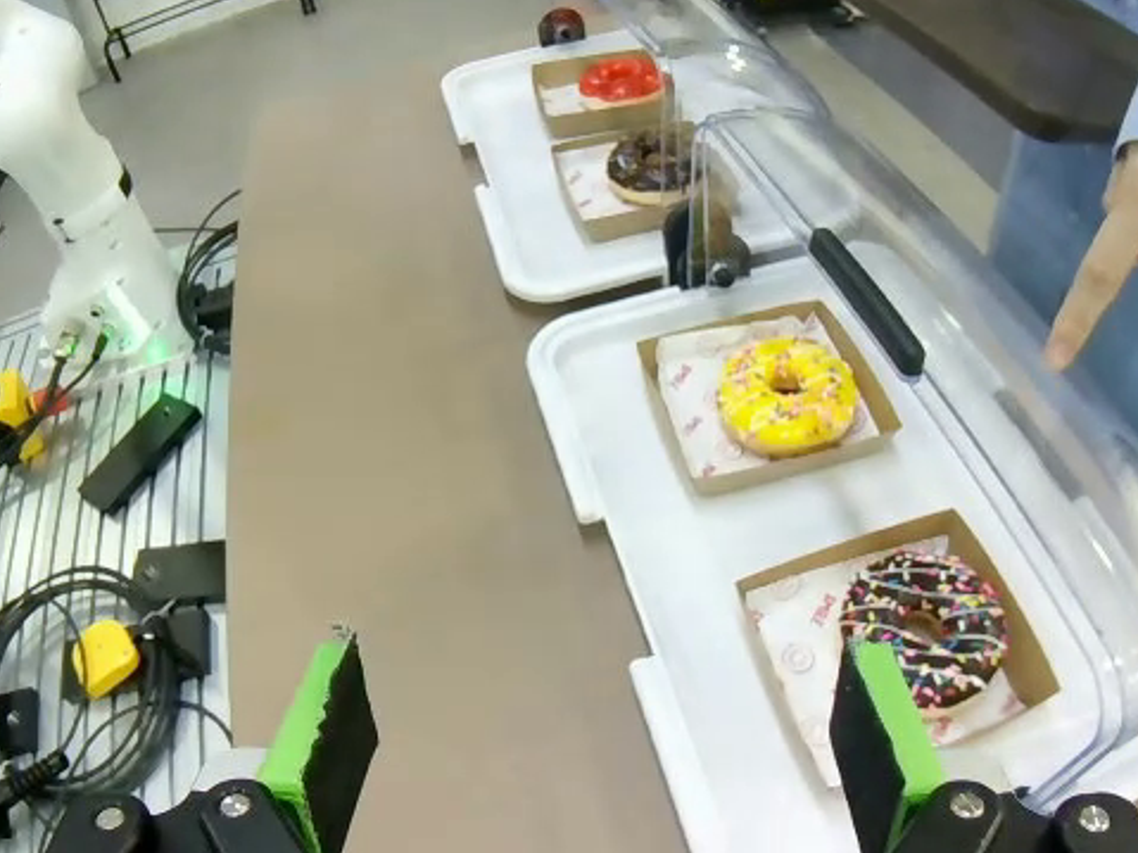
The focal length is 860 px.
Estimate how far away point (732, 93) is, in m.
0.54
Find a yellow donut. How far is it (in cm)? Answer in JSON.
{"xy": [785, 388], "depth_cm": 57.5}
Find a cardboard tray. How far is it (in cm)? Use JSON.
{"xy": [870, 388], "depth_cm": 55.0}
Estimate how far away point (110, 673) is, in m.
0.64
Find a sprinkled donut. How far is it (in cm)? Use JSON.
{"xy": [922, 604], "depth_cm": 43.2}
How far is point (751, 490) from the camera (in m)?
0.54
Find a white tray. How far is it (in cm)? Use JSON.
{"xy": [768, 830], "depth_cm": 39.6}
